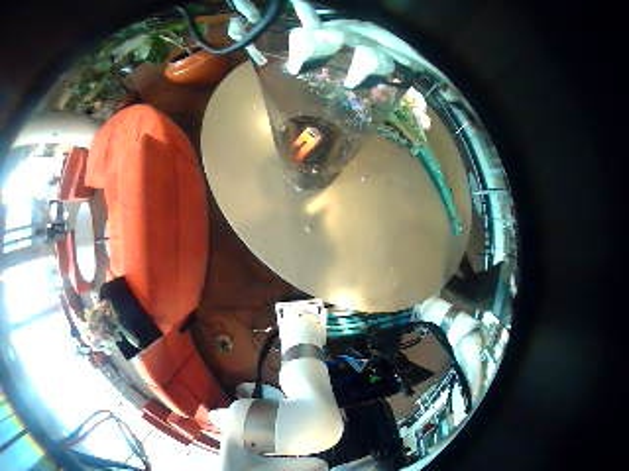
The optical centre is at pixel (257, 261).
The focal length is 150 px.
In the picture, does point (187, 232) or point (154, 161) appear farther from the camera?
point (187, 232)

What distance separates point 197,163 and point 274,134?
0.955 meters

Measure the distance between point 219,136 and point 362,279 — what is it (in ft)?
1.488

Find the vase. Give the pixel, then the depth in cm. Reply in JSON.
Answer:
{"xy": [305, 142], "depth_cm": 11.6}

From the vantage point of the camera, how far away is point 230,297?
1.121 metres

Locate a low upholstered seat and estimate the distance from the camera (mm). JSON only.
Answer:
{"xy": [148, 216], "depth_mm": 536}

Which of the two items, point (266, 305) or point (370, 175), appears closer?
point (370, 175)

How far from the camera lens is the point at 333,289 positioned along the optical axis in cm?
29.1

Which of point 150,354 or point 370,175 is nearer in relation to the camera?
point 370,175

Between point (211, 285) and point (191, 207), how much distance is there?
2.031 feet

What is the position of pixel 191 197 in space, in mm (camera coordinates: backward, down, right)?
(-785, -379, -384)

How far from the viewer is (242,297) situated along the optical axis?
109.9 cm

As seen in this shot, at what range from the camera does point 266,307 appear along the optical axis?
3.531ft

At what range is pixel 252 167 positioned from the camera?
10.74 inches

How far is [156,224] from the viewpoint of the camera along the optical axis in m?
0.574

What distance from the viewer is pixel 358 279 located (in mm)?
276

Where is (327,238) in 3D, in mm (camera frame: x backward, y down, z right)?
(-275, -45, 141)

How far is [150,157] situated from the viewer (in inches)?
18.97

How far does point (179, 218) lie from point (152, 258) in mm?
258

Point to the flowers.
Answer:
[421, 108]
